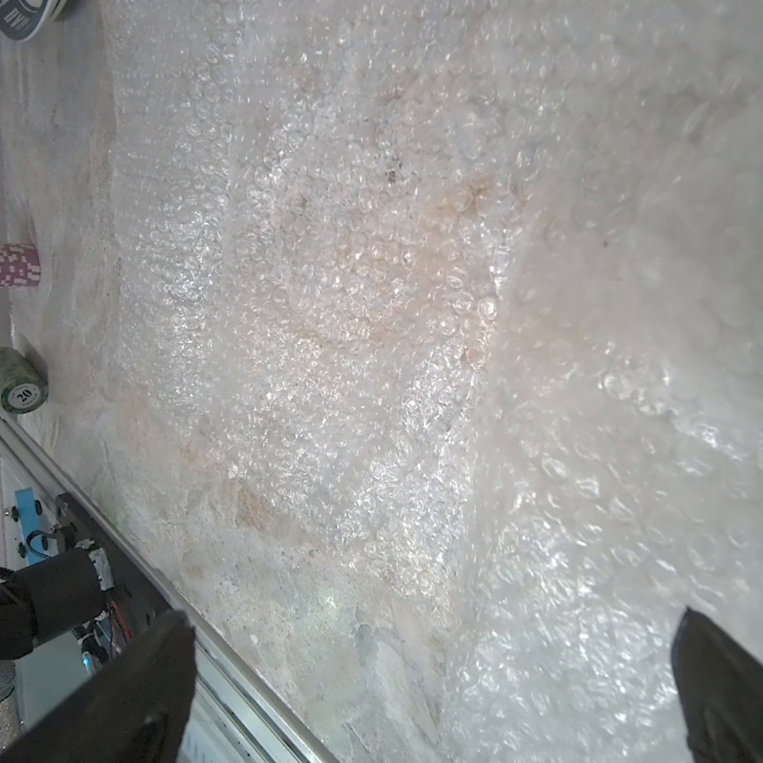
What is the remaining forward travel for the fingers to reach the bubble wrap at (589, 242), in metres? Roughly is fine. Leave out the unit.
0.11
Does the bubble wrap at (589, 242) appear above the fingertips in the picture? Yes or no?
yes
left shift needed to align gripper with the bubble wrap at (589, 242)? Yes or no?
no
